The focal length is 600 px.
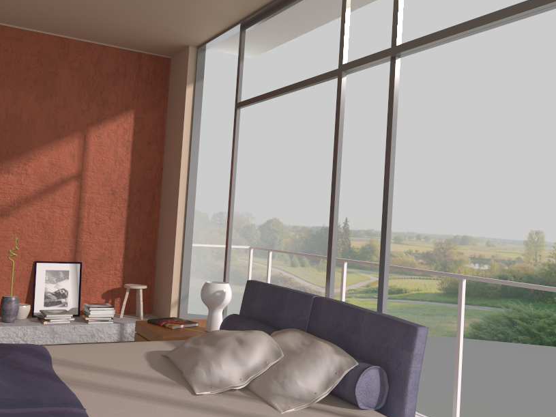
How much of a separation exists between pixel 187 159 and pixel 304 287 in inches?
676

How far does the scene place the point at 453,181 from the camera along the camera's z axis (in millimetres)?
22169

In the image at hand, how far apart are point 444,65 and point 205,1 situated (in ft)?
62.3

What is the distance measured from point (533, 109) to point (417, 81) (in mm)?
4284

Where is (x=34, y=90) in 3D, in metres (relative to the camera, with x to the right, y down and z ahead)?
(-2.47, -1.20, 6.13)

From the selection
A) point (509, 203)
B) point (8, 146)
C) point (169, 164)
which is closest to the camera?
point (8, 146)

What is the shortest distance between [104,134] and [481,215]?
18.1 meters

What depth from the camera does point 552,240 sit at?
21483 millimetres

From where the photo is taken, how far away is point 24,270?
611 cm

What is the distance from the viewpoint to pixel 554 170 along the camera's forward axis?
848 inches

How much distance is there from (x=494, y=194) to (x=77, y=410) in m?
21.4

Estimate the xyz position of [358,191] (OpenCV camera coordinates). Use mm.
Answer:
(3037, -645, 22789)

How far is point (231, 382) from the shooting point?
9.11 feet

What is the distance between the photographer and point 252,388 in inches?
109

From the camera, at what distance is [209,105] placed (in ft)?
78.6

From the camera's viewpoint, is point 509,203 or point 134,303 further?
point 509,203

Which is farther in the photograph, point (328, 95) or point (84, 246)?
point (328, 95)

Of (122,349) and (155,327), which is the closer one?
(122,349)

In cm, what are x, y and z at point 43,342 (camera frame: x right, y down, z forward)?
(-217, 124, 565)

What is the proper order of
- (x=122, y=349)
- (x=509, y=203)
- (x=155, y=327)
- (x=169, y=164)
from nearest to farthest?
(x=122, y=349)
(x=155, y=327)
(x=169, y=164)
(x=509, y=203)

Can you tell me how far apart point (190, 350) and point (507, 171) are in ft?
68.2

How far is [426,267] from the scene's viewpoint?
2223cm

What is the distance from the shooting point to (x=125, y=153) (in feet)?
21.6
